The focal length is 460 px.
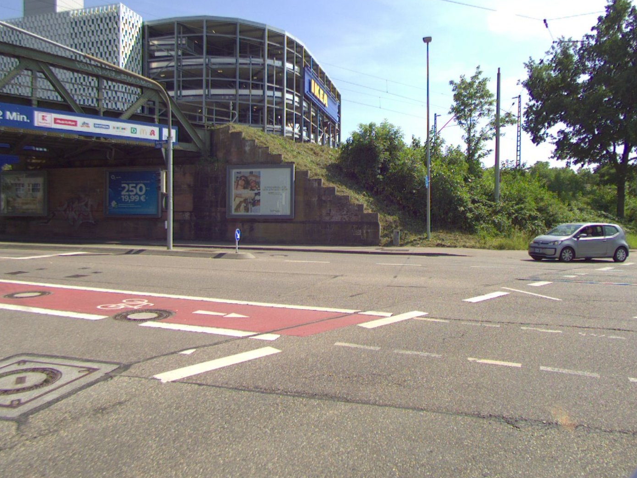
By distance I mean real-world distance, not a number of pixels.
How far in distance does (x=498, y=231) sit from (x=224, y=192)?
14810 mm

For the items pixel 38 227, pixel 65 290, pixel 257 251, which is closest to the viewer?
pixel 65 290

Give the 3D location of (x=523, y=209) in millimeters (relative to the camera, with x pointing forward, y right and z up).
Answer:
(25232, 11137, 1593)

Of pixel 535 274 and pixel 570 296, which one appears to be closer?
pixel 570 296

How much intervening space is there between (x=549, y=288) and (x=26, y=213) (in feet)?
98.7

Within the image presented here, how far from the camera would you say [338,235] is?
23.8 m

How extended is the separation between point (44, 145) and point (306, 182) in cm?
1594

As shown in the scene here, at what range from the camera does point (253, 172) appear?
24.6 metres

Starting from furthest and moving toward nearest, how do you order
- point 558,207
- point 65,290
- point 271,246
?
point 558,207, point 271,246, point 65,290

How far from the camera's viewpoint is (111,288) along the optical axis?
9.23 meters

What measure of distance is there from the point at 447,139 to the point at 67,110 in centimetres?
2207

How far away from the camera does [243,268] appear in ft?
42.3

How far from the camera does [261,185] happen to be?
80.5 ft

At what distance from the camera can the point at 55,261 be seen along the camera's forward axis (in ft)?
45.3

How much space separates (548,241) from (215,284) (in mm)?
13207

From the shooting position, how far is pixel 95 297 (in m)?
8.14

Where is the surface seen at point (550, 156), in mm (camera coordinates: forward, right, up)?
(47644, 23819, 8226)

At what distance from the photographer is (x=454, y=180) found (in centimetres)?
2512

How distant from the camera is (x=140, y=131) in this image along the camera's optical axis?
23.4 meters

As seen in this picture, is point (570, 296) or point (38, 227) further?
point (38, 227)

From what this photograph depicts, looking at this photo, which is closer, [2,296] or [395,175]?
[2,296]

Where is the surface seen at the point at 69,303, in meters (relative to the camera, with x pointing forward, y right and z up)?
(7.52, -4.15, -1.04)

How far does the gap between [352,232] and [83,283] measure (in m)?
15.4
